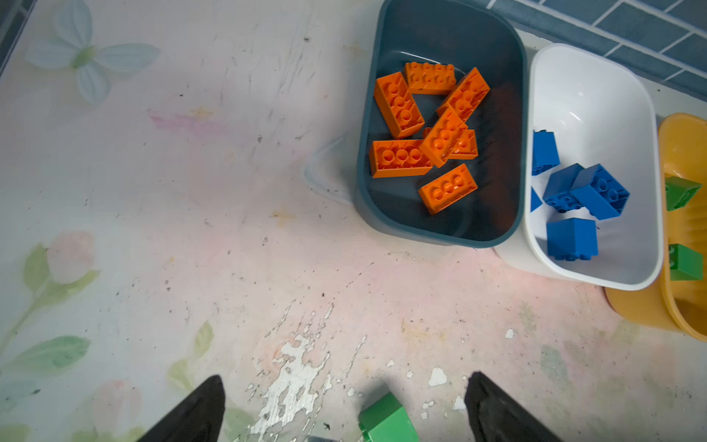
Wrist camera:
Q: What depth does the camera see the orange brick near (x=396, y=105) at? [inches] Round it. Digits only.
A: 11
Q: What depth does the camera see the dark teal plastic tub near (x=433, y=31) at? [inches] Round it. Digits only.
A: 11
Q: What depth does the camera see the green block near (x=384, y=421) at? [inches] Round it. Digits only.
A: 9
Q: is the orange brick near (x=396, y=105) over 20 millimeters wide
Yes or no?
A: yes
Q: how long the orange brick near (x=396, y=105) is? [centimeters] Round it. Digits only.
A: 7
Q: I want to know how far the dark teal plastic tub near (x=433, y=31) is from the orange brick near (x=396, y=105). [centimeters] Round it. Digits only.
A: 10
